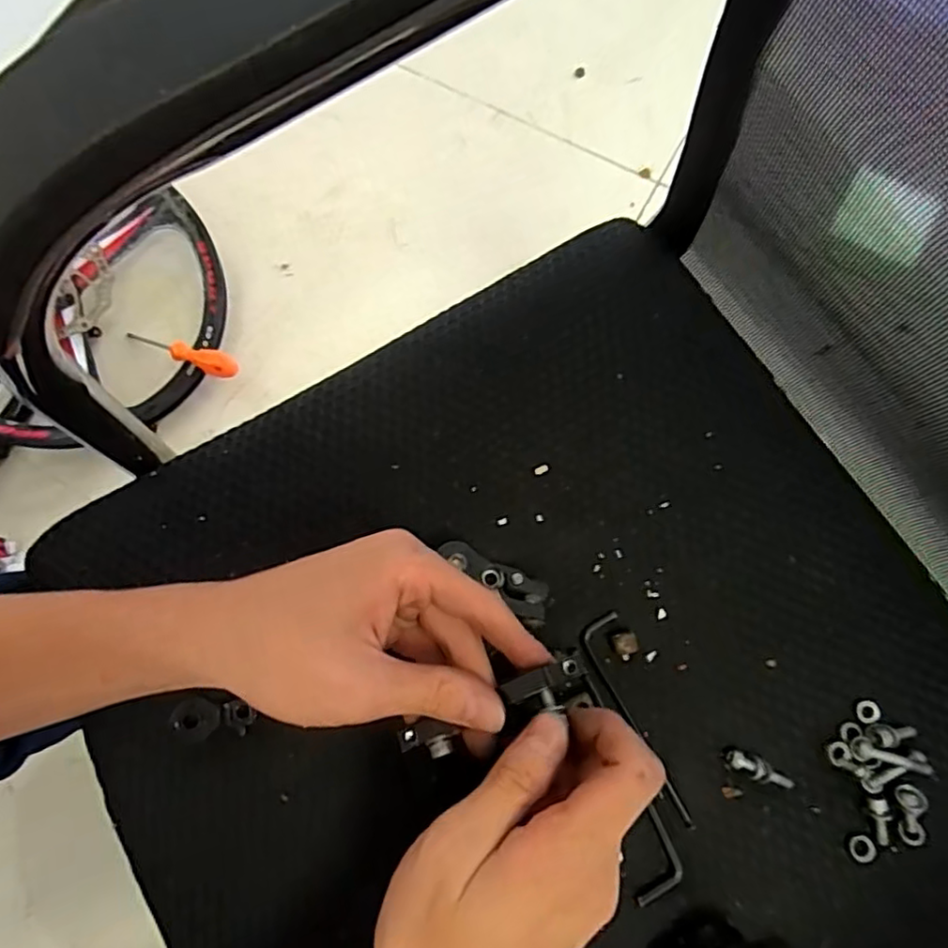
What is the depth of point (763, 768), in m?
0.317
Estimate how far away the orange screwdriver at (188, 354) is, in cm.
85.9
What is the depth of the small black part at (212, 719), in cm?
32.2
